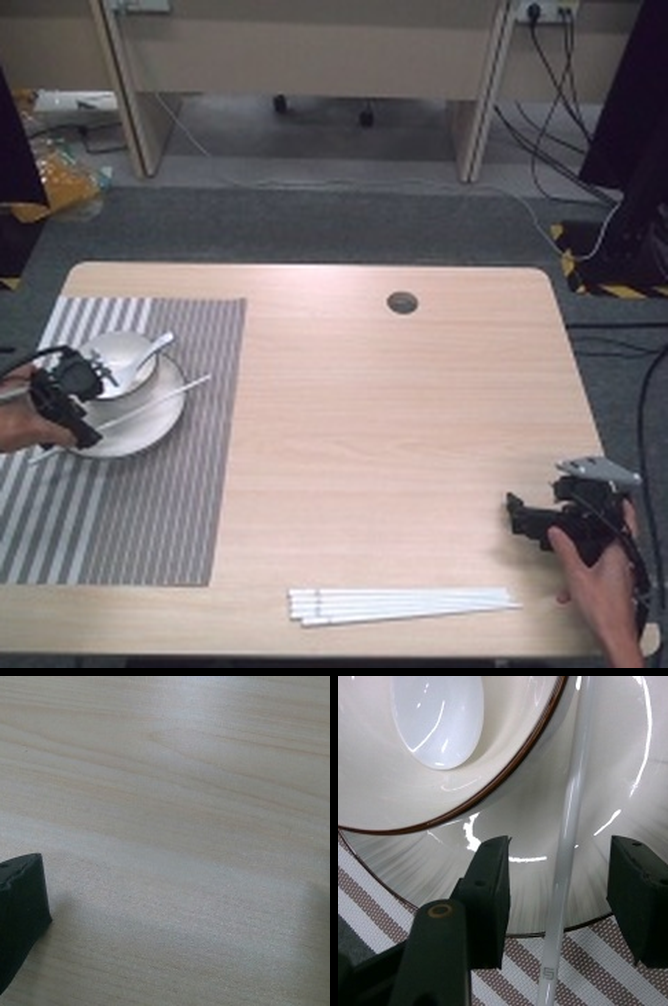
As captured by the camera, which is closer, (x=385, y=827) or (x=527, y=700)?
(x=385, y=827)

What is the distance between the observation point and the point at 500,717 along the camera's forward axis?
0.133 metres

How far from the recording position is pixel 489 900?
73mm

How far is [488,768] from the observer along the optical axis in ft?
0.432

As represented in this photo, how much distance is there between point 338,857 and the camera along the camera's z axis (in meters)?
0.197

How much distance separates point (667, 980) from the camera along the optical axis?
5.73 inches

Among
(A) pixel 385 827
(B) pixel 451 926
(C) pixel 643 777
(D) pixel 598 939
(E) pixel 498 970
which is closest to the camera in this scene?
(B) pixel 451 926

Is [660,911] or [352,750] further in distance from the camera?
[352,750]

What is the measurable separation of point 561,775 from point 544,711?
2.85 inches

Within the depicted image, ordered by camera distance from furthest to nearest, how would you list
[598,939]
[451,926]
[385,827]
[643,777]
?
1. [598,939]
2. [643,777]
3. [385,827]
4. [451,926]

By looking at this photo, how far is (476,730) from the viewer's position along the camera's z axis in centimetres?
12.6

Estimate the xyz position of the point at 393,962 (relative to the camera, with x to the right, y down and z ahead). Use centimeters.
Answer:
(-2.4, 2.7, 6.9)

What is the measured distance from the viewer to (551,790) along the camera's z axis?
0.144 m

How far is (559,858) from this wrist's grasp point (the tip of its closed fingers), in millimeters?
30

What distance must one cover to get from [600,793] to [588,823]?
0.049 ft

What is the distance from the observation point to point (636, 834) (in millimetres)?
126

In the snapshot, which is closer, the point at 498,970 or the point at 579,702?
the point at 579,702

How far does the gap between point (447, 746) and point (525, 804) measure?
0.147 feet

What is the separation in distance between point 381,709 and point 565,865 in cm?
10.8

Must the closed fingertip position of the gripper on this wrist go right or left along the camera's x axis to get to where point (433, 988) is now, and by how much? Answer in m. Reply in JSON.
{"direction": "left", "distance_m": 0.034}

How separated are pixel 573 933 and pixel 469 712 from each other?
0.393ft

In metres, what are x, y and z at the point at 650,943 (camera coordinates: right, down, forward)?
(0.037, 0.026, 0.071)

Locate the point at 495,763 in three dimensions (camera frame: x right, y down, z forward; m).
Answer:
(-0.003, -0.033, 0.130)

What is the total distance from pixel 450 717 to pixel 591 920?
107 mm

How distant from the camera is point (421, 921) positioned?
0.223ft

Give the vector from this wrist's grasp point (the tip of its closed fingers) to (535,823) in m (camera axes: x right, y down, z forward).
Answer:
(-0.006, -0.016, 0.037)

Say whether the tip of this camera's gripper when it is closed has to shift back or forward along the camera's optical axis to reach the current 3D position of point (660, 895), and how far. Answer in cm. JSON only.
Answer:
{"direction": "back", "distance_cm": 4.5}
